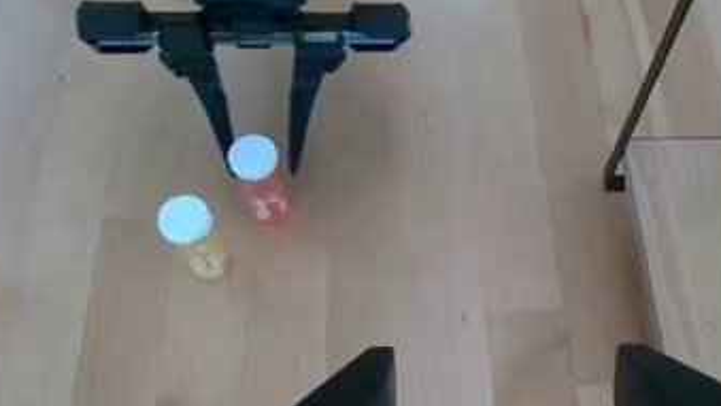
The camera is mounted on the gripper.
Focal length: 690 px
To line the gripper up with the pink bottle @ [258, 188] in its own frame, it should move 11.2 centimetres to the left and 4.1 centimetres down.
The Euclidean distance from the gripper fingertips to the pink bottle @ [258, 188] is 29.8 centimetres.
